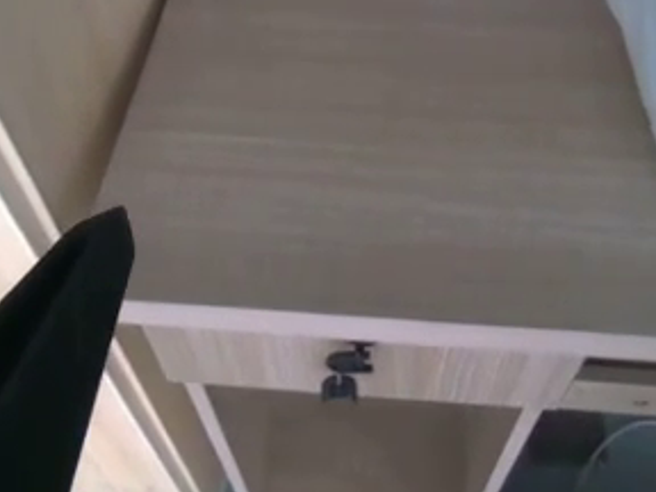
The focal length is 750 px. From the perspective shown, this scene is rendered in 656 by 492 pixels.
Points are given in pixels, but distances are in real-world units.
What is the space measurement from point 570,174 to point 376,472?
61.1 cm

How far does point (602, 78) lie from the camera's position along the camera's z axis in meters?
0.549

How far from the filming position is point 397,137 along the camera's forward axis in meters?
0.513

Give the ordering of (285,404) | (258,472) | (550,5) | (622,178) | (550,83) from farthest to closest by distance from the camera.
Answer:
(285,404), (258,472), (550,5), (550,83), (622,178)

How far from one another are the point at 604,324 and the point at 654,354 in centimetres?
3.8

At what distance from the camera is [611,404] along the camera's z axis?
549 mm

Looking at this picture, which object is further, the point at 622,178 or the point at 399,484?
the point at 399,484

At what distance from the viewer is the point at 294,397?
103.3 centimetres

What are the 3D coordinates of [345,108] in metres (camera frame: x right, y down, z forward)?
(0.012, -0.096, 0.531)

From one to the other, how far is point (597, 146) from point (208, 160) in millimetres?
264

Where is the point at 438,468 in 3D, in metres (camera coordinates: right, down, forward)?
(0.147, 0.298, 0.991)

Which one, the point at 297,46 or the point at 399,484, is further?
the point at 399,484

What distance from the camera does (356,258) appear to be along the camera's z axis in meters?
0.456

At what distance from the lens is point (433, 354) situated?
1.603 feet

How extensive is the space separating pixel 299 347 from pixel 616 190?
231 millimetres

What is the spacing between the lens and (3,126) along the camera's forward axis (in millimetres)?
414

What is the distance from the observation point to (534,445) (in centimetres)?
112.3
